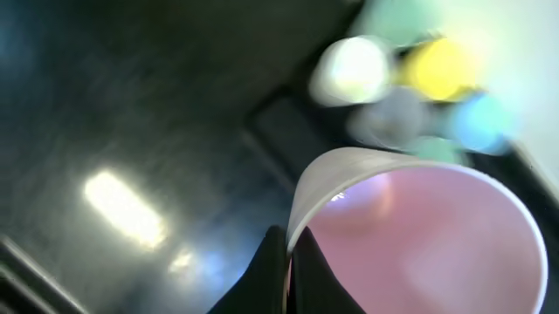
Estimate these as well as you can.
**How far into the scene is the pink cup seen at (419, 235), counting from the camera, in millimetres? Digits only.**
129

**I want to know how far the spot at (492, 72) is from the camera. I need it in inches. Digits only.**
13.3

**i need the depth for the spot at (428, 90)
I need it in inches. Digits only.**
12.9

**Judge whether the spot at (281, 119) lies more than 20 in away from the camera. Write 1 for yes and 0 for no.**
0

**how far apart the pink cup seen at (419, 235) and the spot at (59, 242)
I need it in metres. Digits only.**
0.386

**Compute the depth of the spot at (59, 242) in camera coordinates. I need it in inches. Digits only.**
13.1

